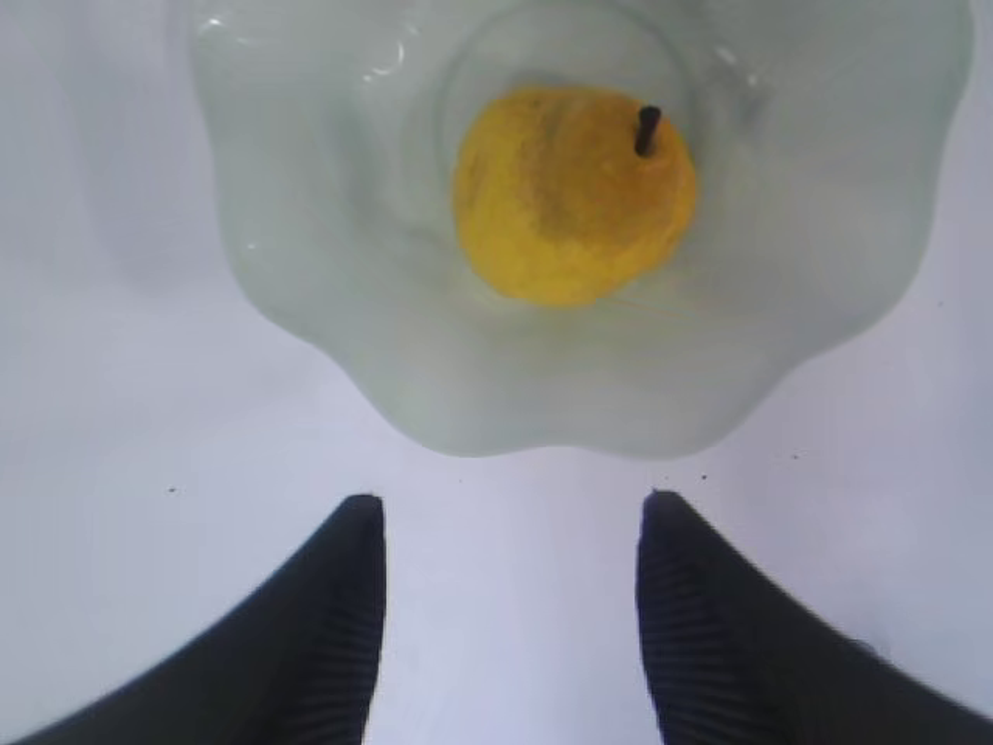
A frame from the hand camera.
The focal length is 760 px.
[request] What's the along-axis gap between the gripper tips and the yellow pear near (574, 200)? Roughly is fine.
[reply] 9 centimeters
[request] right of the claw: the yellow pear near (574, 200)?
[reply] Yes
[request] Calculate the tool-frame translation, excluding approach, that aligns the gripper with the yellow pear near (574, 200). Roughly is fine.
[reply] Right: 2 centimeters; up: 4 centimeters
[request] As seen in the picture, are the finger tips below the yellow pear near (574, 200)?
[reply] Yes
